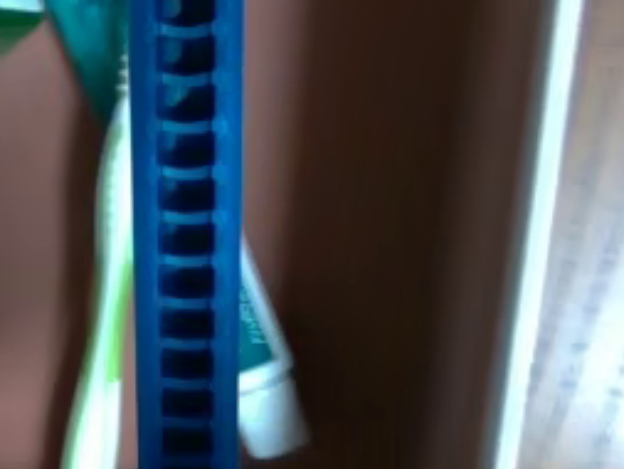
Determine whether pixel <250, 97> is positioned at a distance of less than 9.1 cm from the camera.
no
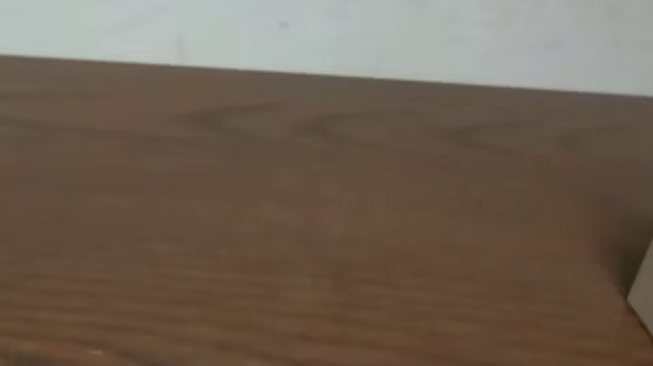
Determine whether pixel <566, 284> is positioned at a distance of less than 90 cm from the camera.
yes
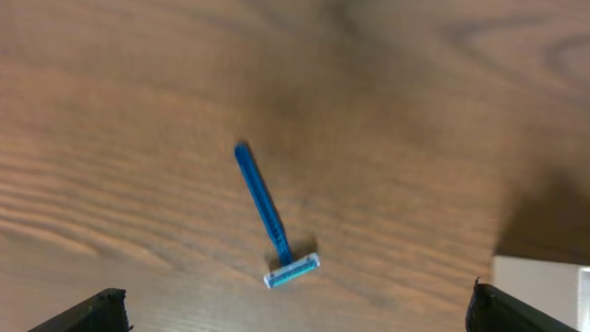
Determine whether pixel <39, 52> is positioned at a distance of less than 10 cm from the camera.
no
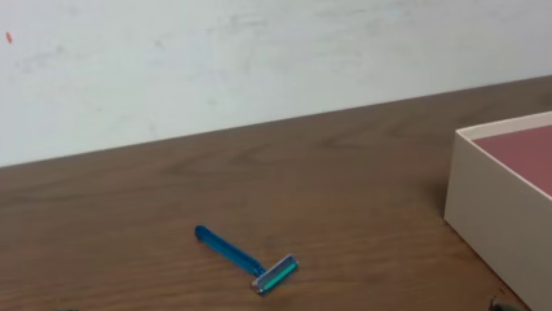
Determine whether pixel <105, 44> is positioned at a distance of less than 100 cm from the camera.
yes
